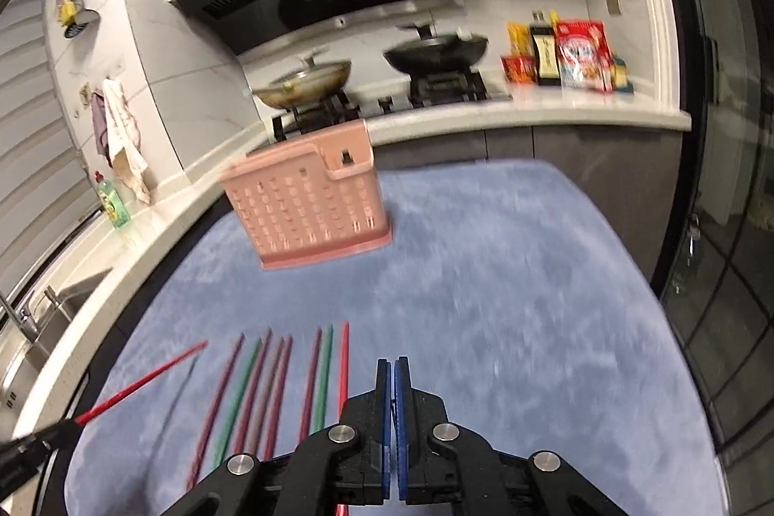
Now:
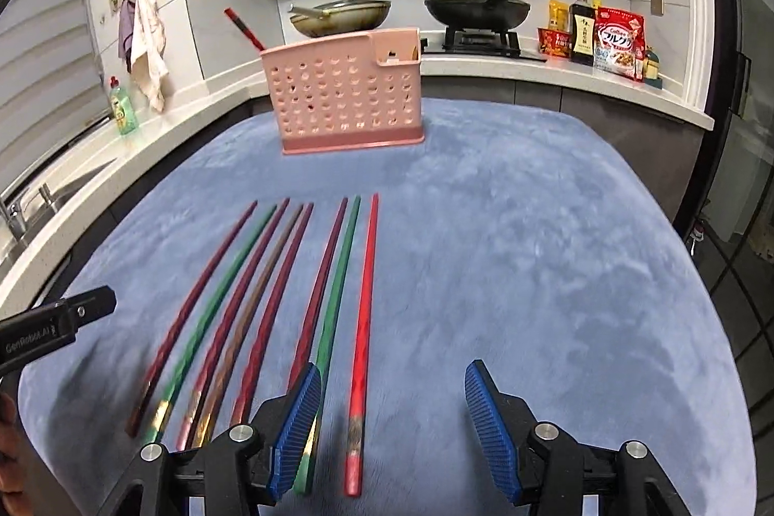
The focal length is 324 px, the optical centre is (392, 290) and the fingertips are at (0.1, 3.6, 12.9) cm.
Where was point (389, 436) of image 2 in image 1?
out of view
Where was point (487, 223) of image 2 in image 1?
[448, 345]
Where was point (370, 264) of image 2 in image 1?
[344, 402]
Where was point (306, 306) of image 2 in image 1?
[296, 444]
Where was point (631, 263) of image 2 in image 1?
[595, 358]
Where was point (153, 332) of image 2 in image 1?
[178, 466]
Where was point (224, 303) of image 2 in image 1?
[231, 444]
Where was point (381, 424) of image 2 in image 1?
out of view
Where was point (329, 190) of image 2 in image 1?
[305, 316]
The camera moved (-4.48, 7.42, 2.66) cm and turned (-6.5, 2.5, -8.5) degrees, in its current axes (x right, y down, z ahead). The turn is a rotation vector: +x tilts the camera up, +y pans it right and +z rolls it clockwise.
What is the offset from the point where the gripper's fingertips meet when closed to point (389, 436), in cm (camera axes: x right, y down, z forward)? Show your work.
In image 1: out of view, so can't triangulate
Depth by eye ≈ 14.6 cm
Right of the camera ≈ -0.1 cm
Down from the camera ≈ 7.1 cm
Offset = (right, down, depth) − fingertips = (-0.1, 7.1, 14.6) − (0.1, 3.6, 12.9) = (-0.2, 3.5, 1.7) cm
Is that point where the fingertips would close? no
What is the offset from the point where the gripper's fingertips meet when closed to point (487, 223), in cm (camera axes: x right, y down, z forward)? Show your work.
In image 1: (448, 345)
Lens distortion: small
With the camera's turn undone = (448, 345) rotated by (6.5, -2.5, 8.5) degrees = (427, 314)
Disparity in y = 314 − 223 = 91 px
Pixels from centre = 314 − 290 = 24 px
Depth = (focal length × move down − pixels from centre × move ahead) / disparity = (324 × 7.42 − 24 × 2.66) / 91 = (2404.08 − 63.84) / 91 = 2340.24 / 91 = 25.7 cm
Right of the camera ≈ 7.8 cm
Down from the camera ≈ -5.5 cm
Offset = (right, down, depth) − fingertips = (7.8, -5.5, 25.7) − (0.1, 3.6, 12.9) = (7.7, -9.1, 12.8) cm
Is that point where the fingertips would close? no
